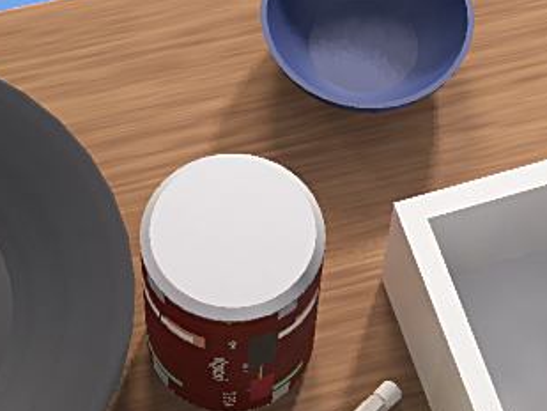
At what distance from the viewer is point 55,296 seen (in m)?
0.904

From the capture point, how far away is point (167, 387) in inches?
35.30

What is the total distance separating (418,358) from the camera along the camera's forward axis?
0.892m

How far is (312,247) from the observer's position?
807mm

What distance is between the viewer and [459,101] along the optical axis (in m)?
0.965
